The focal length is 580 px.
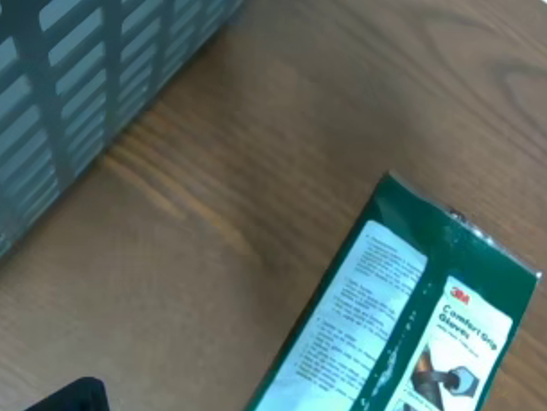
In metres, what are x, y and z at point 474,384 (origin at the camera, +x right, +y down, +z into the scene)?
(0.137, 0.123, 0.385)

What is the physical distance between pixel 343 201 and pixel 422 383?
13.6 centimetres

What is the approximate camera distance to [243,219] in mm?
402

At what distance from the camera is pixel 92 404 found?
94mm

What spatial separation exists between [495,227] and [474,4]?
8.17 inches

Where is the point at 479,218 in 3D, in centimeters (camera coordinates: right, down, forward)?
(16.0, 1.0, 43.5)

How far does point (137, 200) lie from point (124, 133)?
0.048 meters

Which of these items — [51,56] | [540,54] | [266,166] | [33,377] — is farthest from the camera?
[540,54]

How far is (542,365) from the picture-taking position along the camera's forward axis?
1.336ft

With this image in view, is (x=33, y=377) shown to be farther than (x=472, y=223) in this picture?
No

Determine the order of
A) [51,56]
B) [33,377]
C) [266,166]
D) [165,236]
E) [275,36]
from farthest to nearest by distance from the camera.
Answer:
[275,36]
[266,166]
[165,236]
[33,377]
[51,56]

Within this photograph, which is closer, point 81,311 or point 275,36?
point 81,311

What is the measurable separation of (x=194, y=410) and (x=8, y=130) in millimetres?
213

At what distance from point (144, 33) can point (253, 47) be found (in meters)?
0.191

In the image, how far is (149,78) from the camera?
0.324 m

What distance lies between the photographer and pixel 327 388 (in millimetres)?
362

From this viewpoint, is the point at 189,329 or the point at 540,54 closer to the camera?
the point at 189,329

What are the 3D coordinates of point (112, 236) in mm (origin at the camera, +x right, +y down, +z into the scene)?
(-101, 19, 384)

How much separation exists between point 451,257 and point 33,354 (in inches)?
11.02

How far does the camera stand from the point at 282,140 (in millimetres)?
426

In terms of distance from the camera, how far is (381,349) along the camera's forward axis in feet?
1.238

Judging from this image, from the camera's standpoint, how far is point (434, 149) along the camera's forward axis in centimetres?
44.7

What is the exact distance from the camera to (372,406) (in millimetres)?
363
